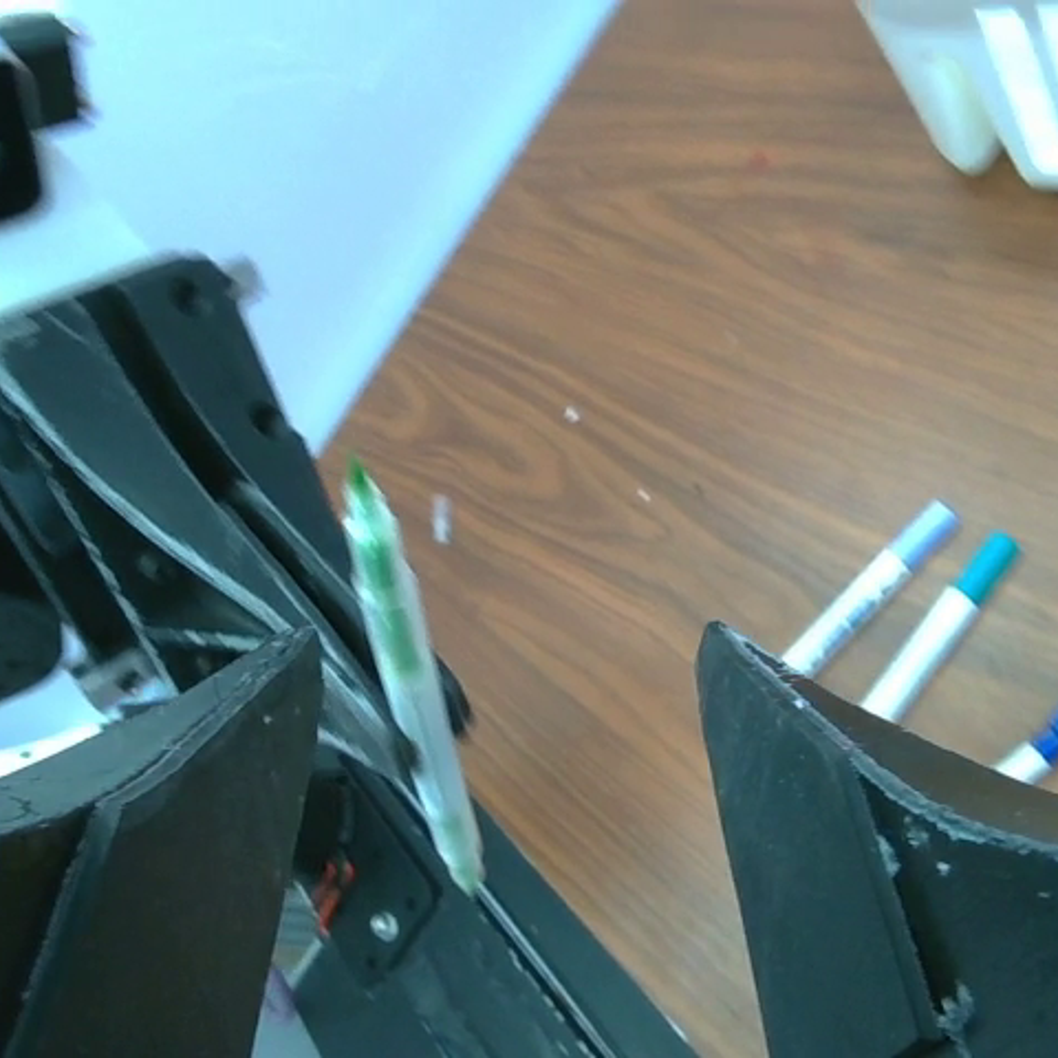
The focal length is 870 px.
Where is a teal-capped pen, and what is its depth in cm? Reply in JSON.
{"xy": [386, 583], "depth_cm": 13.9}
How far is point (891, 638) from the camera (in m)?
0.38
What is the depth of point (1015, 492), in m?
0.37
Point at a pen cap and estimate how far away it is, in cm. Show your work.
Location: (997, 552)
Endpoints: (967, 595), (1008, 538)
Apparent span = sqrt((1008 - 967)^2 + (595 - 538)^2) = 70 px
Real span ≈ 2.9 cm
Distance from the camera = focal length * real span / apparent span = 870 * 2.9 / 70 = 36.0 cm
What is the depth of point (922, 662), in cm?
36.1
